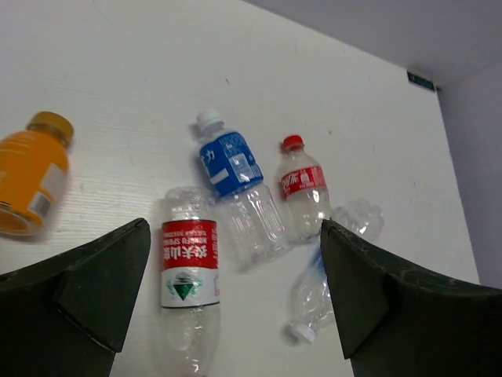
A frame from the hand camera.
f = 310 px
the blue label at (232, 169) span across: 6.0 centimetres
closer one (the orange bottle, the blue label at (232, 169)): The orange bottle
